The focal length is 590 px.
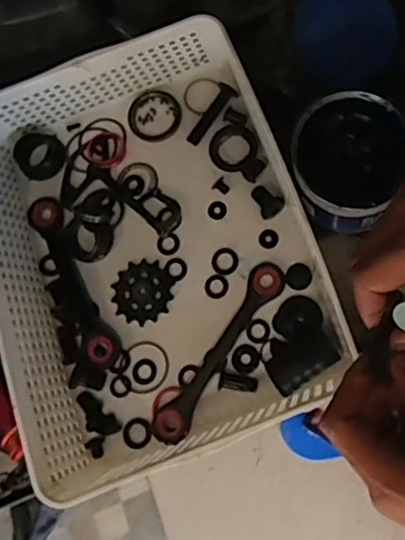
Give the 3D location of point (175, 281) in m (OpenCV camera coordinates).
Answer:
(-0.022, 0.006, 0.543)

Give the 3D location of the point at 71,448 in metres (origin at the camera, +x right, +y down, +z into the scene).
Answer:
(-0.100, 0.135, 0.525)

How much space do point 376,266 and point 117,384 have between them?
0.973 ft

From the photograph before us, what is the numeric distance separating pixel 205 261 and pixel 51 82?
20.5 cm

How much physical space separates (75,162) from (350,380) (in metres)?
0.349

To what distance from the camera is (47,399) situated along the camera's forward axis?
0.516 m

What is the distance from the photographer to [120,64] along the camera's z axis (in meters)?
0.516

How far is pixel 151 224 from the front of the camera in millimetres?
542

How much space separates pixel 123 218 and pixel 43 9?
7.60 inches

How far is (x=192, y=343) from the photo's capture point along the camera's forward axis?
53.4 centimetres

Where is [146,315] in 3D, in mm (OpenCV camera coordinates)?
(-47, 35, 543)

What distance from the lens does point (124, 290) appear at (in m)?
0.550

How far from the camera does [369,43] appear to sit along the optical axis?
53.4 centimetres

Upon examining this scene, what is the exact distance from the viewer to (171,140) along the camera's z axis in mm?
559

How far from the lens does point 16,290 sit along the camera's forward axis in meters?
0.523

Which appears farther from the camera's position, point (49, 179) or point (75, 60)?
point (49, 179)

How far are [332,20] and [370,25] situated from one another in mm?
38

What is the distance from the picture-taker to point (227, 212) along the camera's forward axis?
53.9 centimetres

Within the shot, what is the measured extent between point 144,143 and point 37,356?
20.5 cm

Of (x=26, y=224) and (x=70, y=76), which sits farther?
(x=26, y=224)

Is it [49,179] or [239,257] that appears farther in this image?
[49,179]
